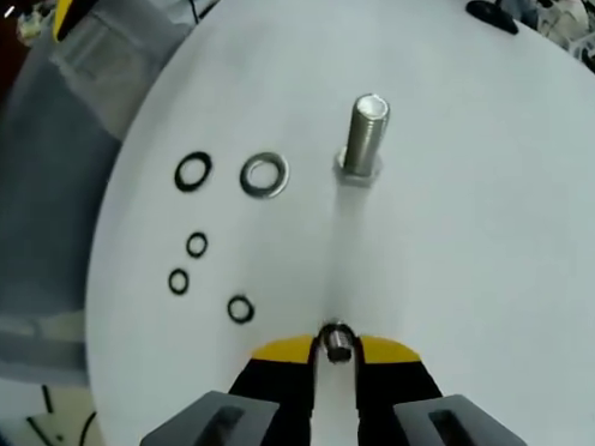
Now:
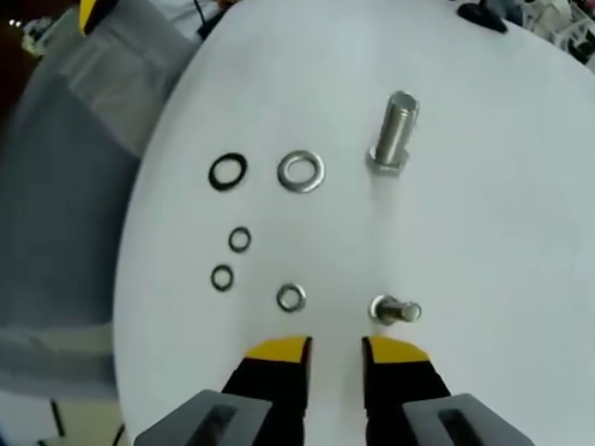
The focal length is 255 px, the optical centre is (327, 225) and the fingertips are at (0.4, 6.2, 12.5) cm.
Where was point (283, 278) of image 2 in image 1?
[236, 287]
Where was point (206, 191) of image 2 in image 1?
[171, 191]
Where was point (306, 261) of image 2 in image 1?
[261, 270]
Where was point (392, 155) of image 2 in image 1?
[362, 164]
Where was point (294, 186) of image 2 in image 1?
[256, 191]
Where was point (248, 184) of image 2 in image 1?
[211, 186]
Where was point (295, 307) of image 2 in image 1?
[245, 318]
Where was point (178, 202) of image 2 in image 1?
[144, 200]
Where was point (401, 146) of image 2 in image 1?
[371, 155]
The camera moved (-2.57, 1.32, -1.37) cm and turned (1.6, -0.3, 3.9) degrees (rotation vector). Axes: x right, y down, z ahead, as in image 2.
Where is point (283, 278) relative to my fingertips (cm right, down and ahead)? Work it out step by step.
In image 1: (236, 287)
Lens distortion: too large to triangulate
Depth ~ 16.4 cm
Right of the camera = (x - centre x) * depth / focal length = (283 - 327) * 16.4 / 255 = -2.8 cm
Down from the camera = (y - centre y) * depth / focal length = (278 - 225) * 16.4 / 255 = 3.4 cm
From the fingertips = (right, down, depth) - fingertips = (-2.8, 3.4, 16.4) - (0.4, 6.2, 12.5) = (-3.2, -2.8, 3.9) cm
Would closing now pinch that exact spot? no
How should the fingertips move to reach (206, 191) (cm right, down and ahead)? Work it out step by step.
In image 1: (171, 191)
Lens distortion: too large to triangulate
Depth ~ 18.5 cm
Right of the camera ~ -9.6 cm
Down from the camera ~ -2.7 cm
From the fingertips = (right, down, depth) - fingertips = (-9.6, -2.7, 18.5) - (0.4, 6.2, 12.5) = (-10.0, -8.9, 6.0) cm
Would closing now pinch that exact spot? no
